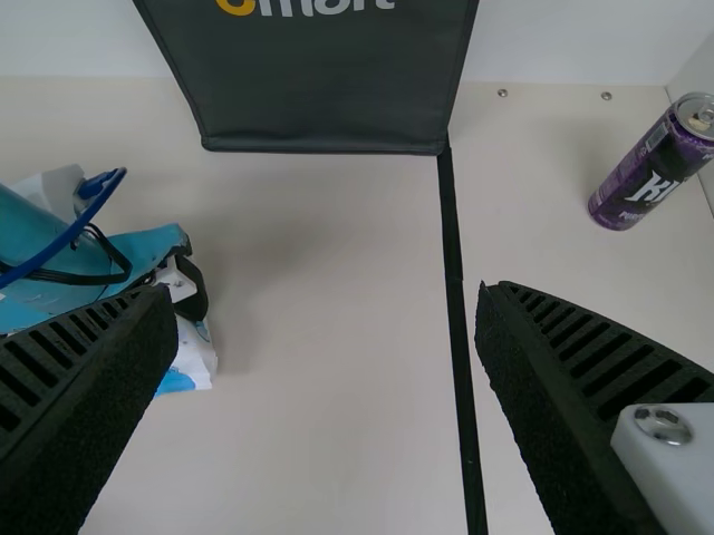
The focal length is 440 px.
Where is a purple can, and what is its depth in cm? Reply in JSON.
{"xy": [675, 149], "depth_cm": 37.9}
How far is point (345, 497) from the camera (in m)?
0.382
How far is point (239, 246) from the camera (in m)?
0.483
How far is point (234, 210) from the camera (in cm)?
50.3
